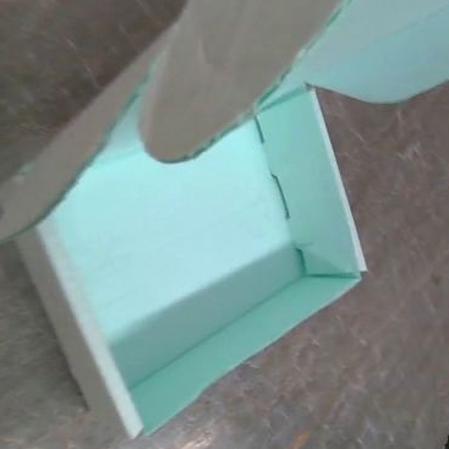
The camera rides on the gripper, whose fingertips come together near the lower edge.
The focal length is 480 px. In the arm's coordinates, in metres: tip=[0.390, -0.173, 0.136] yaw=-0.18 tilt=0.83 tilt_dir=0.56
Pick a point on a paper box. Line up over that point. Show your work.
Paper box: at (173, 268)
Spot straight below the gripper: (22, 367)
Gap right in the picture ≈ 0.070 m
Gap up in the picture ≈ 0.040 m
Picture right, in the arm's axes = (cos(yaw), sin(yaw)) = (cos(-0.18), sin(-0.18)) = (0.984, -0.179)
Picture up, in the arm's axes = (-sin(yaw), cos(yaw)) = (0.179, 0.984)
Move = gap right × picture right + gap up × picture up = 0.070 × (0.984, -0.179) + 0.040 × (0.179, 0.984) = (0.076, 0.027) m
Target = tip + move = (0.390, -0.173) + (0.076, 0.027) = (0.466, -0.146) m
Distance to move = √(0.076² + 0.027²) = 0.081 m
Lined up to begin with (within 0.02 m)? 0.081 ≥ 0.02, so no
